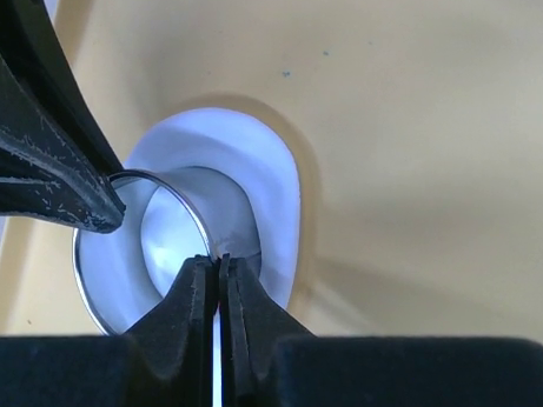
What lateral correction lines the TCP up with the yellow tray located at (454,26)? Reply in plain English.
The arm's lateral step to align the jaws with the yellow tray located at (454,26) is 62 mm to the right.

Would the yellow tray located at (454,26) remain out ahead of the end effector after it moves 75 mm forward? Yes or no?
No

